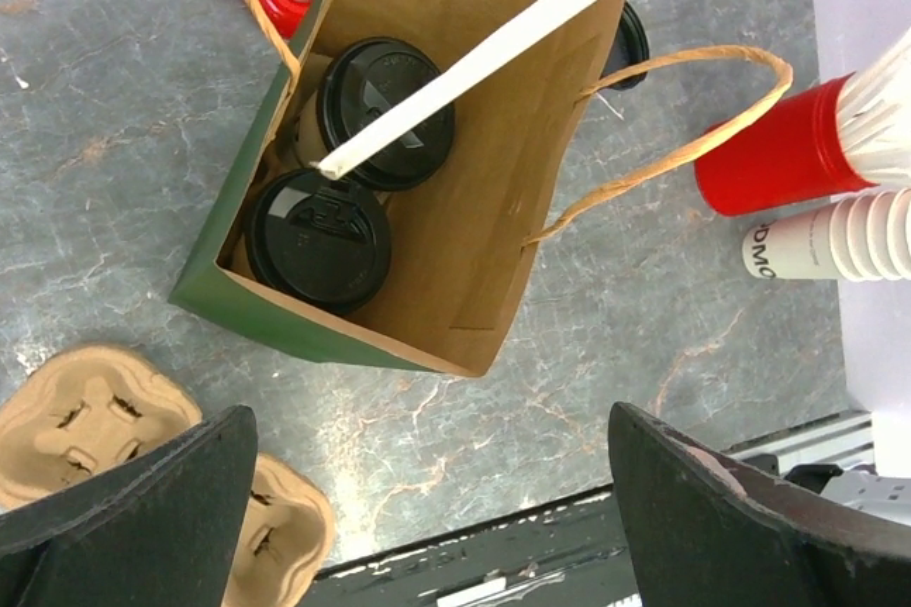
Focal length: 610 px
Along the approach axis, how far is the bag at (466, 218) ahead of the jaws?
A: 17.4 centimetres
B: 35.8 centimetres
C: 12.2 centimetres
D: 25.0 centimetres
A
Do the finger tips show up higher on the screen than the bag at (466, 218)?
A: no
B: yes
A
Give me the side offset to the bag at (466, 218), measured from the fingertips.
1.9 centimetres right
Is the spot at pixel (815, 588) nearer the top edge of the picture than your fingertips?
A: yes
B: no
B
